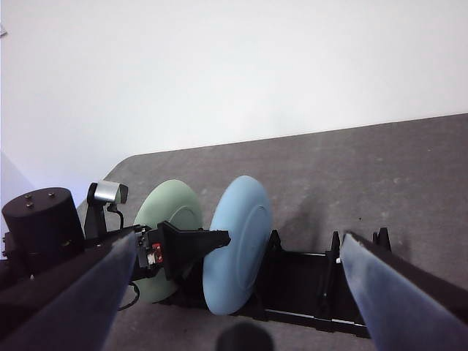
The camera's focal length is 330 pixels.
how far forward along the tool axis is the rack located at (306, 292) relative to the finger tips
0.280 meters

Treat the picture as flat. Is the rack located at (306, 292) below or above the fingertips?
below

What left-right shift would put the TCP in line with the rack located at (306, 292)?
0.100 meters right

